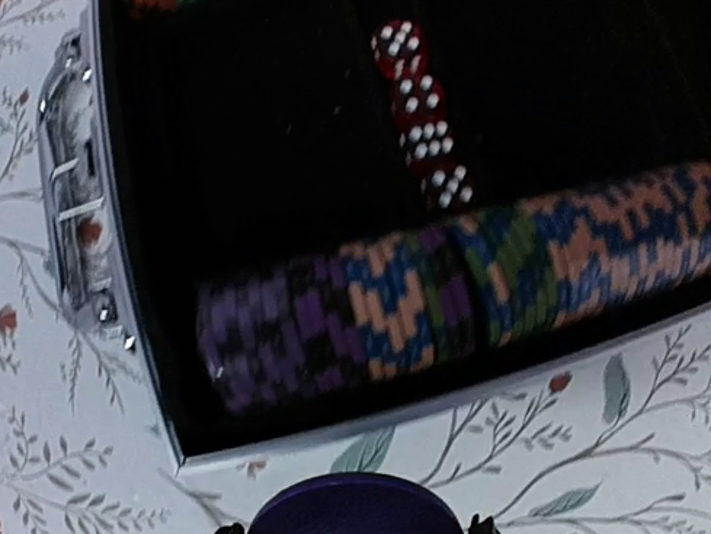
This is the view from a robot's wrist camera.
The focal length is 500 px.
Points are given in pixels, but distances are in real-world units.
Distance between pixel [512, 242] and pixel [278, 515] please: 86mm.
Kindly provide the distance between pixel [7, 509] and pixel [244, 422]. 133mm.
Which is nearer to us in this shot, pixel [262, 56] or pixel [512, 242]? Pixel [512, 242].
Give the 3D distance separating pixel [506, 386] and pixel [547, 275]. 34mm.
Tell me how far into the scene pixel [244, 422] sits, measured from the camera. 129mm.
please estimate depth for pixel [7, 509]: 155mm.
